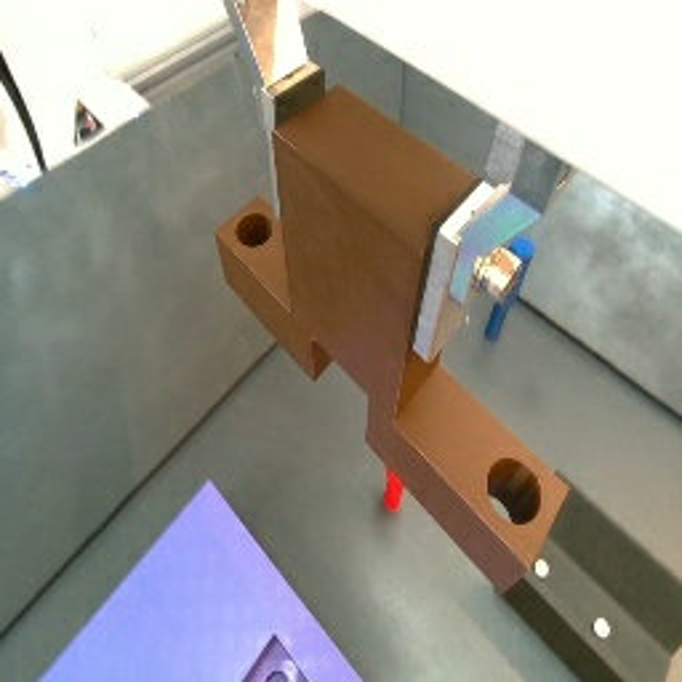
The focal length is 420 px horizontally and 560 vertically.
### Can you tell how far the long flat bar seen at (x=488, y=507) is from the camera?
159 mm

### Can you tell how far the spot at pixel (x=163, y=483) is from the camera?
385 mm

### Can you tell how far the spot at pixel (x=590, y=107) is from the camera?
62 mm

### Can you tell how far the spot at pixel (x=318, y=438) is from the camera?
407 mm

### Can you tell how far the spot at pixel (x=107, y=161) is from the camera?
358 mm

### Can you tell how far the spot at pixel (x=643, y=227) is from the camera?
423 mm

